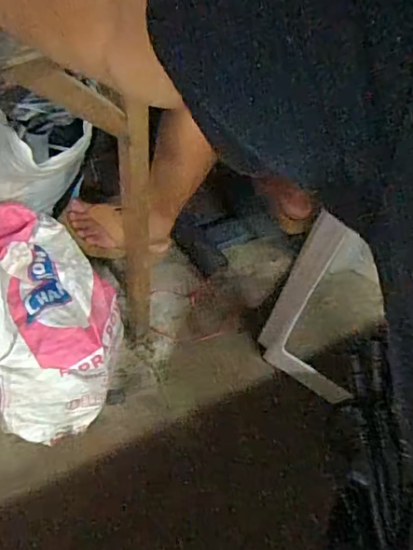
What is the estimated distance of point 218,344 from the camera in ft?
3.994

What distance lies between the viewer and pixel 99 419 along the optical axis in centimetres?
109.2

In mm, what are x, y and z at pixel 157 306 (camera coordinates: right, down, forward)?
(-125, 76, 1278)

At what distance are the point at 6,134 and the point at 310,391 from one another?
2.565ft

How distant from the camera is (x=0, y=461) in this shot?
1.036 m

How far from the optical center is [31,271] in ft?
3.242

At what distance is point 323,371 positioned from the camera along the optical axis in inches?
45.21

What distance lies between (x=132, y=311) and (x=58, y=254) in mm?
286

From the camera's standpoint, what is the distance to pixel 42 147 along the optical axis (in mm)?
872

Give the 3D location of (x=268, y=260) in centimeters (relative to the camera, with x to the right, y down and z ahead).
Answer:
(14.5, -3.4, 137.7)

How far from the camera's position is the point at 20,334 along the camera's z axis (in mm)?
944

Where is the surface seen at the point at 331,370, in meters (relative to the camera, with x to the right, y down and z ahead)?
(0.246, 0.198, 1.158)

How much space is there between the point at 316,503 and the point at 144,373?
1.435ft

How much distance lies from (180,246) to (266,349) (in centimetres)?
34.5

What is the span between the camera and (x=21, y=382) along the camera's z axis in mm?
993

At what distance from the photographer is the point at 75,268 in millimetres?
992
